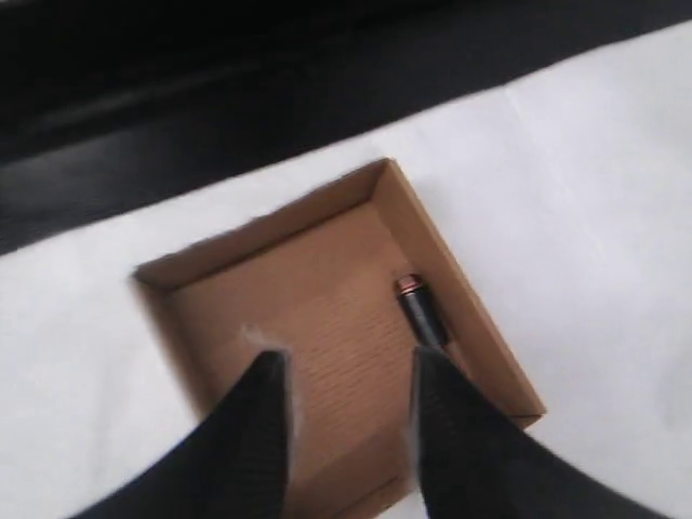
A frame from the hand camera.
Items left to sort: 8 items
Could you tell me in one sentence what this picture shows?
A gripper's two dark fingers reach over an open brown box on a white surface, with a small black cylinder with a coppery end lying inside the box.
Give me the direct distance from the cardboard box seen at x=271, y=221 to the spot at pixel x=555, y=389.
~20 cm
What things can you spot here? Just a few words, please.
Open box, dark cylinder, gripper fingers, white surface
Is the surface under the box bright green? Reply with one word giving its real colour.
White
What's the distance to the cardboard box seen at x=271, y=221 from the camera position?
~30 cm
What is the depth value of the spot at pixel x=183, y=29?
~36 cm
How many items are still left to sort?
There are 8 items left to sort.
